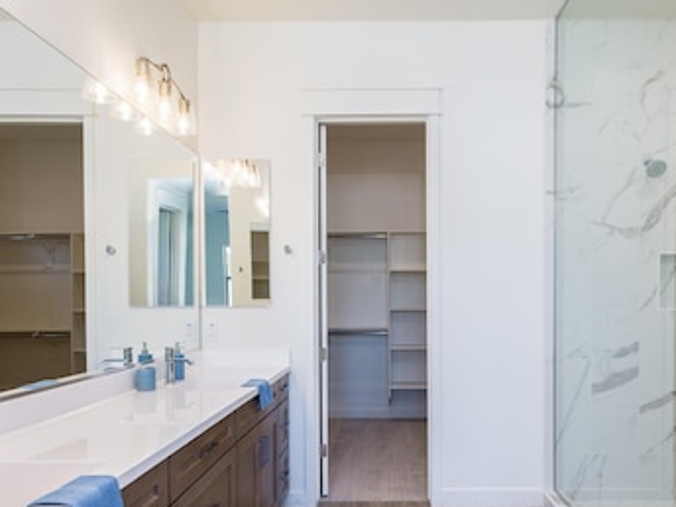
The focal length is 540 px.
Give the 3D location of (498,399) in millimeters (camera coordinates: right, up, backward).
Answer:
(975, -887, -3116)

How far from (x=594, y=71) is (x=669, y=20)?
0.52 m

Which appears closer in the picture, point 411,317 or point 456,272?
point 456,272

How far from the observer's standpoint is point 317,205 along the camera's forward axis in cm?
335

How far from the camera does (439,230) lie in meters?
3.23

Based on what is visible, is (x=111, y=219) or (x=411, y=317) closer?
(x=111, y=219)

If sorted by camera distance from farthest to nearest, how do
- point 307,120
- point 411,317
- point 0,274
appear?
1. point 411,317
2. point 307,120
3. point 0,274

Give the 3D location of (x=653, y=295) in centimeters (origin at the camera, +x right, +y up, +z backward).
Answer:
(140, -19, -225)

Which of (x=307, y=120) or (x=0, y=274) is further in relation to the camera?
(x=307, y=120)

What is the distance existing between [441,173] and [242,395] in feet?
5.90

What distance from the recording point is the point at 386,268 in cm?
547

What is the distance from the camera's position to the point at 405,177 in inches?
217

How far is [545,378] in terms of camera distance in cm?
309

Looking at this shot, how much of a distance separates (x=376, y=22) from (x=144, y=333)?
222cm

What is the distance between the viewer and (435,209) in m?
3.25

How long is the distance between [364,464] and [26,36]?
324 centimetres

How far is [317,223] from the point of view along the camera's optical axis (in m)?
3.35

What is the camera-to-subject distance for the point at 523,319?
10.3 ft

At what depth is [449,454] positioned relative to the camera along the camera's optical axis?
3100 mm

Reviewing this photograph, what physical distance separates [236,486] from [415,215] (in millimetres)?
3794

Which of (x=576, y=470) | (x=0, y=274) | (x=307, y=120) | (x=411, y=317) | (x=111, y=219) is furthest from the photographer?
(x=411, y=317)

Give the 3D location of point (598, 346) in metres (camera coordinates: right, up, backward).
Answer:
(1.35, -0.48, -2.63)

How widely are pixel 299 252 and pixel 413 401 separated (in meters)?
2.79
